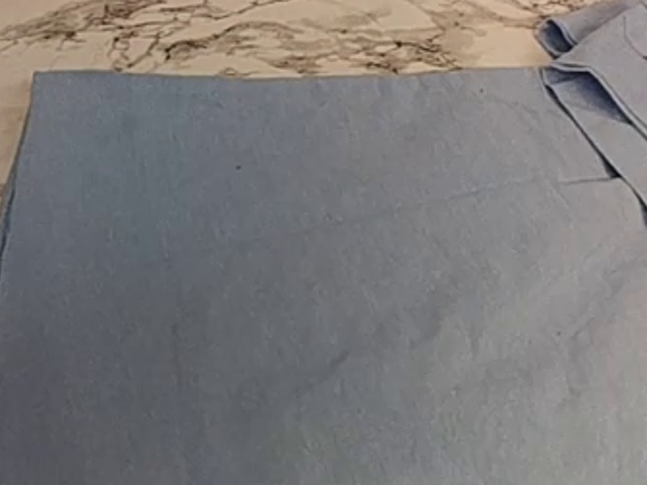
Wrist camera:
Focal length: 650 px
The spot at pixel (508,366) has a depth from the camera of 28.8 cm.
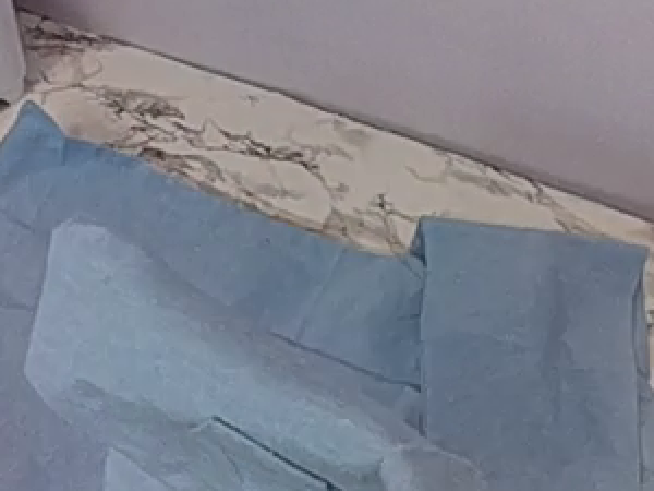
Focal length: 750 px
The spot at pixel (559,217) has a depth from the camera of 60.6 cm.
